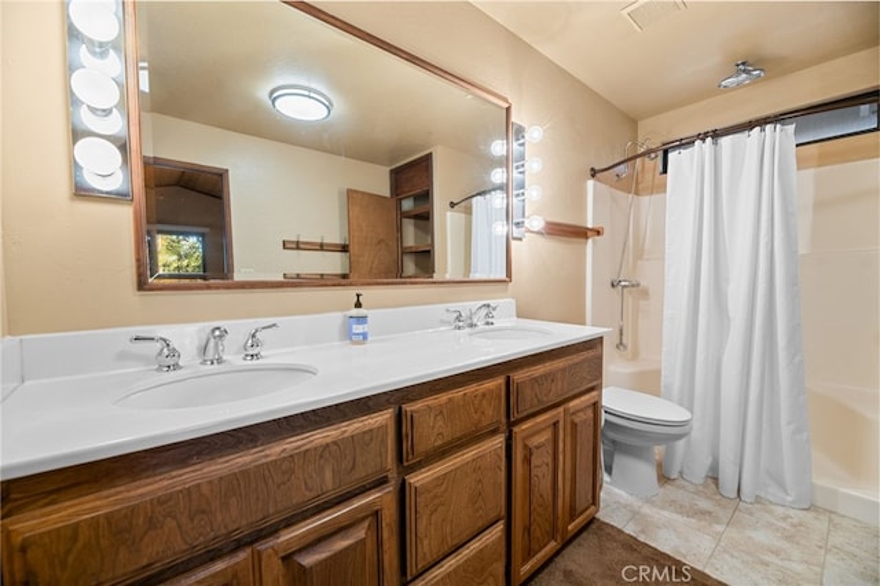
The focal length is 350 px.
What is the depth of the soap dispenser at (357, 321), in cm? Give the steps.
Edge pixels: (357, 292), (357, 344)
Real size ≈ 17.8 cm
Size in pixels = 344 - 292 = 52 px
Distance = focal length * real size / size in pixels = 350 * 17.8 / 52 = 119.8 cm
